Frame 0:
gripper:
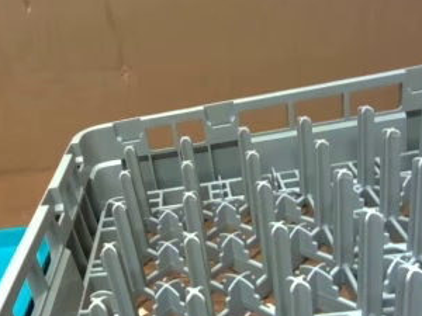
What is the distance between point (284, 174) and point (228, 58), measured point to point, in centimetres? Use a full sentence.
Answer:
A straight line from point (284, 174) to point (228, 58) would be 18.0 cm long.
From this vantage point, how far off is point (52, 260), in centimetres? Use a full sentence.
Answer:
Seen from the camera, point (52, 260) lies at a depth of 31.4 cm.
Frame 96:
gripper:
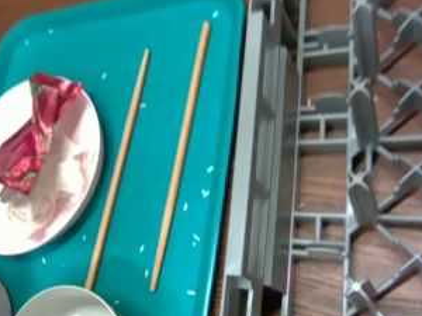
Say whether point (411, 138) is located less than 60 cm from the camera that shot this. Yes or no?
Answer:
yes
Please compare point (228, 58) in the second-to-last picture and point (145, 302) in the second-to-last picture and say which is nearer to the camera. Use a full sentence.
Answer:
From the camera's viewpoint, the closer of point (228, 58) in the second-to-last picture and point (145, 302) in the second-to-last picture is point (145, 302) in the second-to-last picture.
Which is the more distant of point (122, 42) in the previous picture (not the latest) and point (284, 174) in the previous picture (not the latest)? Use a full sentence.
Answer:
For point (122, 42) in the previous picture (not the latest) versus point (284, 174) in the previous picture (not the latest), the deeper object is point (122, 42) in the previous picture (not the latest).
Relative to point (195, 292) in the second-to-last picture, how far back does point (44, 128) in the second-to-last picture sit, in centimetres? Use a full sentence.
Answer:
The difference in camera distance, point (44, 128) in the second-to-last picture minus point (195, 292) in the second-to-last picture, is 38.8 cm.
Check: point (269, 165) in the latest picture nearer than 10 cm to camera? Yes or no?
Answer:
no
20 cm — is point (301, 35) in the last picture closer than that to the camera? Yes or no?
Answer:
no
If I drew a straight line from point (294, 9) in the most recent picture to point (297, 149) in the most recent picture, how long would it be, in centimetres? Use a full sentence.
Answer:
The real-world distance between point (294, 9) in the most recent picture and point (297, 149) in the most recent picture is approximately 11.6 cm.
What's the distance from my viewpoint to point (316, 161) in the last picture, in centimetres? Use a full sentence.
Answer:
Point (316, 161) in the last picture sits 34.9 cm from the camera.
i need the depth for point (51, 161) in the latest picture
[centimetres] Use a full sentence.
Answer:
Point (51, 161) in the latest picture sits 38.8 cm from the camera.
